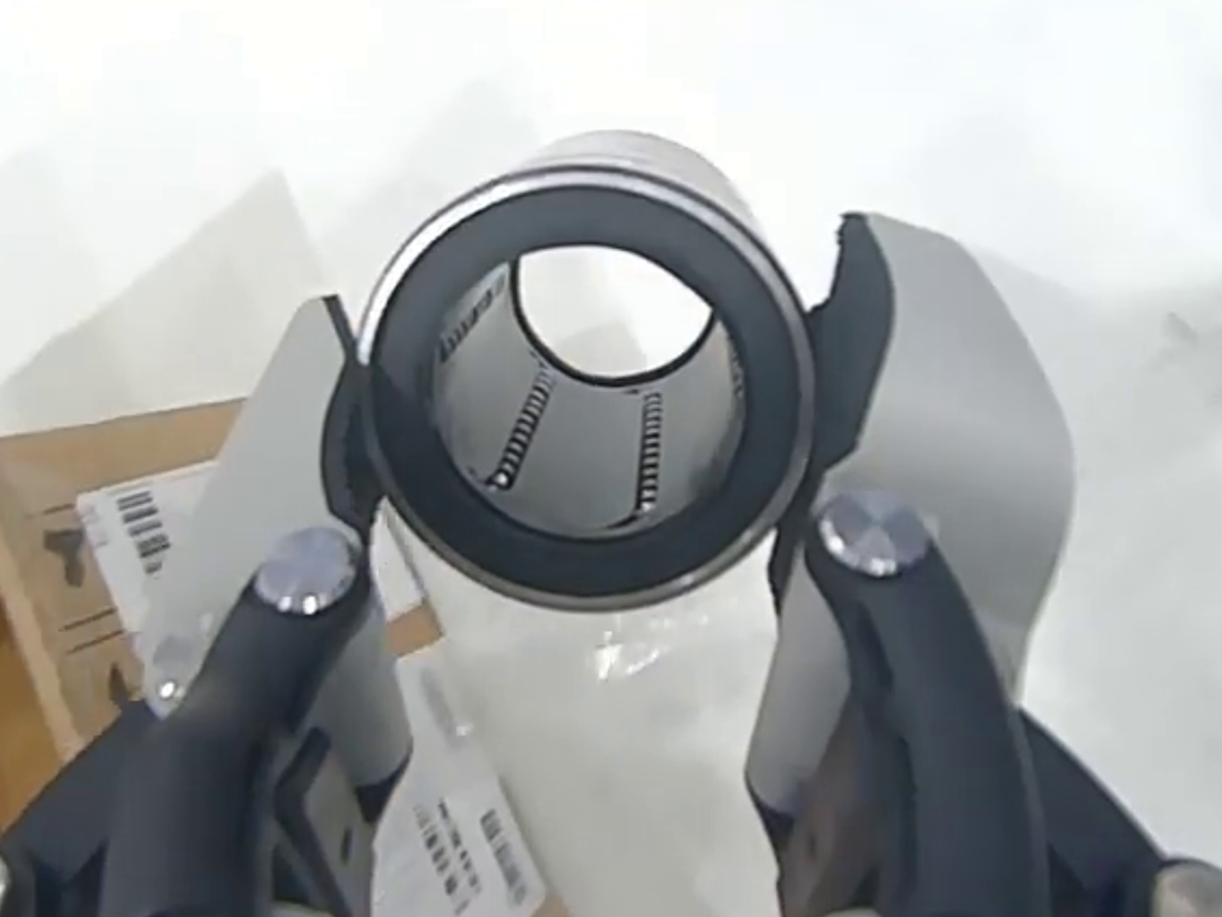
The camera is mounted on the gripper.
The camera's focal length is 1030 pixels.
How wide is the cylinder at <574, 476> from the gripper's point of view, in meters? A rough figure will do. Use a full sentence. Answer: The width across the cylinder at <574, 476> works out to 0.05 meters.
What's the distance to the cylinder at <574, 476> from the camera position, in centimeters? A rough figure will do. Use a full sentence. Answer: Along the camera's viewing axis, the cylinder at <574, 476> is 12 centimeters out.
